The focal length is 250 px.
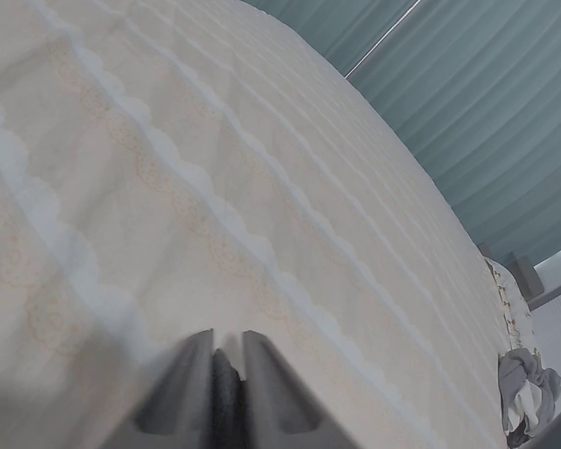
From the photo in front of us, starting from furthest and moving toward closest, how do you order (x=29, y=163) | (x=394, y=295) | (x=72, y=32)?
(x=394, y=295) > (x=72, y=32) > (x=29, y=163)

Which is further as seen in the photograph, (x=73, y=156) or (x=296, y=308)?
(x=296, y=308)

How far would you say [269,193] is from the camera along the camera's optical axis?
0.176 meters

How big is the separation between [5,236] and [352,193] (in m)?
0.291

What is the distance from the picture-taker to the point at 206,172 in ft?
0.469

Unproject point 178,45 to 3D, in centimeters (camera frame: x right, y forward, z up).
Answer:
(-9.4, 20.4, 17.9)

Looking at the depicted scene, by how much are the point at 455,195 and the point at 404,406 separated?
62.94 inches

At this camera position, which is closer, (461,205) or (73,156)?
(73,156)

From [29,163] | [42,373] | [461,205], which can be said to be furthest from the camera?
[461,205]

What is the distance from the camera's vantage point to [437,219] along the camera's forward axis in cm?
64.3

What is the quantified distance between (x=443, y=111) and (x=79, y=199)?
1629 millimetres

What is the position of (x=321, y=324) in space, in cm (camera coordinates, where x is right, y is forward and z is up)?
(2.5, 14.7, -5.8)

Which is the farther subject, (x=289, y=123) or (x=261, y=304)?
(x=289, y=123)

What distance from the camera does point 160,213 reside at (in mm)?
109

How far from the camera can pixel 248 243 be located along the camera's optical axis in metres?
0.139

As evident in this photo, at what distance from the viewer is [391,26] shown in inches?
43.80

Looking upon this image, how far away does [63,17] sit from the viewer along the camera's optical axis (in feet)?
0.376

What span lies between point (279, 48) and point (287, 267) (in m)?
0.545

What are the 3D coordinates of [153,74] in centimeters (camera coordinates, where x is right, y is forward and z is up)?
(-9.0, 15.4, 11.2)

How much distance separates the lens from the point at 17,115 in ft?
0.238

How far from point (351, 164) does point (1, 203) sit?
35.0 cm

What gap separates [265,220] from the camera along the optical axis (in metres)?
0.158

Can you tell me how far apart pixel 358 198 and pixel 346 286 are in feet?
0.433
